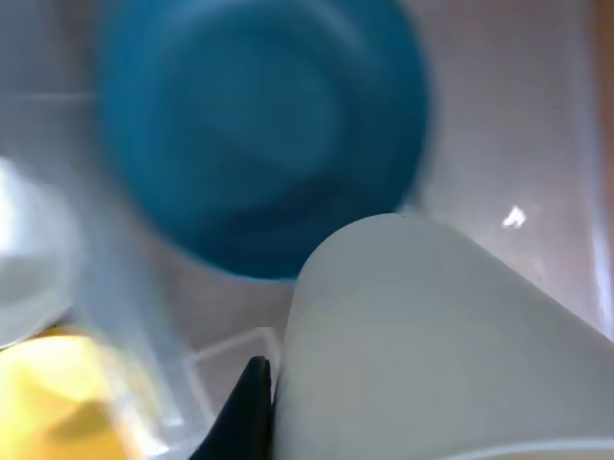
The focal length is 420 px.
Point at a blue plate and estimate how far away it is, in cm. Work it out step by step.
Position in the image: (265, 90)
Opposite edges: (105, 139), (424, 139)
Apparent size = 424 - 105 = 319 px
True size: about 19.5 cm
Depth = focal length * true size / apparent size = 420 * 19.5 / 319 = 25.7 cm
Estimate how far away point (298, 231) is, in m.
0.269
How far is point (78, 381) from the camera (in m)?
0.312
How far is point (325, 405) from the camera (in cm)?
6.3
